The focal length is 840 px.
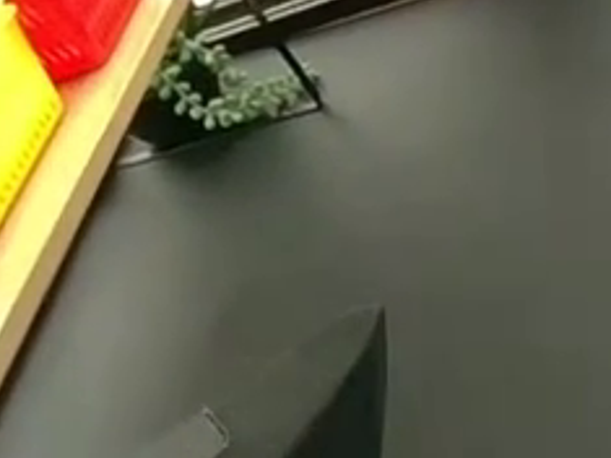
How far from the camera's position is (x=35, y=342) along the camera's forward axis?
0.624 m

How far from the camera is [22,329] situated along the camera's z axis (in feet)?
1.254

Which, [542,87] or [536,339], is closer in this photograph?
[536,339]

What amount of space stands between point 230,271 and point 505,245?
0.191 meters

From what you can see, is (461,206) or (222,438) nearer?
(222,438)

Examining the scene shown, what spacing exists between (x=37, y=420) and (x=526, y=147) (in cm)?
34.6

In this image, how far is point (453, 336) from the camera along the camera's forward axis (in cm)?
43.3

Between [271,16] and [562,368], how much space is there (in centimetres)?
45.5

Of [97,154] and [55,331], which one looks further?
[55,331]

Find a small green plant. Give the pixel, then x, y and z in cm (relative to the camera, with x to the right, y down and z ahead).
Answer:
(222,92), at (-6.2, -10.7, 67.9)

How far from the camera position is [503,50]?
0.571 meters

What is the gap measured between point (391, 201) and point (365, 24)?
21.8 centimetres

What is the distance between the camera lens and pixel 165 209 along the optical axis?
65.4 centimetres

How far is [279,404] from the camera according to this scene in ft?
0.261

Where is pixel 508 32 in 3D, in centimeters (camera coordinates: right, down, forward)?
(14.4, -14.0, 58.1)

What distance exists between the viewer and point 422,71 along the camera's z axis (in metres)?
0.605

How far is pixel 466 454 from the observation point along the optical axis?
38.5 centimetres

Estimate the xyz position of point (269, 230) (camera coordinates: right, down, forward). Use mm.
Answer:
(-21, 1, 572)
